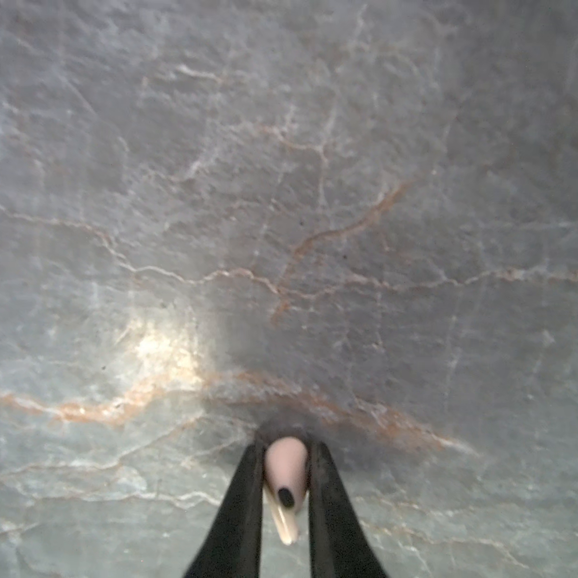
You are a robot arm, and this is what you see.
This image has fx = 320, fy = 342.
distance from camera to the loose peach earbud @ (x=283, y=472): 8.8 centimeters
